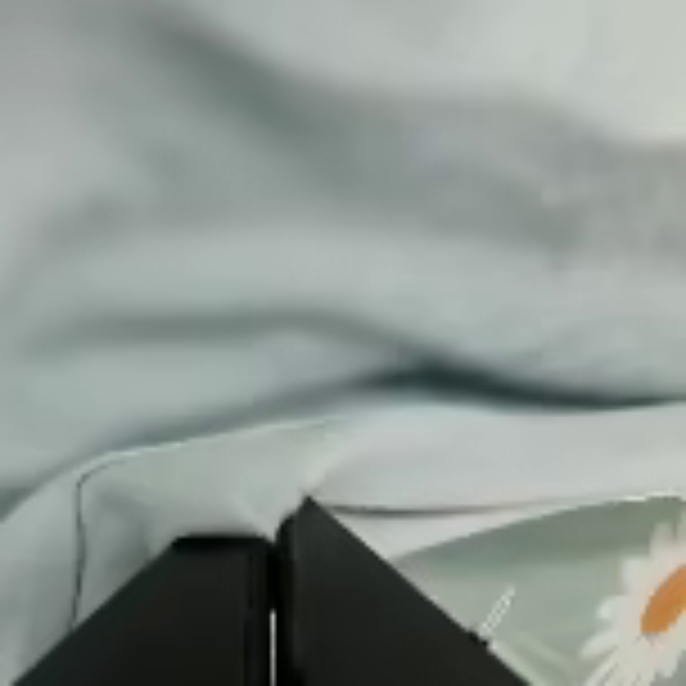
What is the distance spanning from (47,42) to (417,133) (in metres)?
0.108

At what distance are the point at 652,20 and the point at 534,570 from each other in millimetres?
214

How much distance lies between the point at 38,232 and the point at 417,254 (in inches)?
4.53

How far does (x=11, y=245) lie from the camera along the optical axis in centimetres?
23.6

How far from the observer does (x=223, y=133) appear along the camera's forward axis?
25.6 cm

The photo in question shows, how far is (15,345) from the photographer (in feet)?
0.810

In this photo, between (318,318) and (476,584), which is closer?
(318,318)

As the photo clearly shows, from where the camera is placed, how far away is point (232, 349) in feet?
0.936

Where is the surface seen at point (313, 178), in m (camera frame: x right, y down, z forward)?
(-0.008, -0.042, 0.278)

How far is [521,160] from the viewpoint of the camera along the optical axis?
12.65 inches

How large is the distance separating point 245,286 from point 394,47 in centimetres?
7.1

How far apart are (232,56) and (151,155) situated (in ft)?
0.097

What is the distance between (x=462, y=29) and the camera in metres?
0.287

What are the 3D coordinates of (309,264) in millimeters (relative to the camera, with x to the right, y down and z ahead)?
(-9, -21, 288)

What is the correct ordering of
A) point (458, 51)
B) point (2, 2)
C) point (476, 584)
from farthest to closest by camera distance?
point (476, 584) > point (458, 51) > point (2, 2)

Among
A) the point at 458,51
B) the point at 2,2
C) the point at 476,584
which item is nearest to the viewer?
the point at 2,2

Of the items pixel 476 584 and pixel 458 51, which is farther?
pixel 476 584

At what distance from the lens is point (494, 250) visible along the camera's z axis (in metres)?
0.331

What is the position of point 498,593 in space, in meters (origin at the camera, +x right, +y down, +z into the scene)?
(0.061, 0.098, 0.425)

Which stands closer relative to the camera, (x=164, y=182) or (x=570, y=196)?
(x=164, y=182)

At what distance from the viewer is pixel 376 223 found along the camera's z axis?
11.71 inches

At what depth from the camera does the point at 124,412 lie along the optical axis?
272 mm

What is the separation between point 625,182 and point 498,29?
8.4 cm
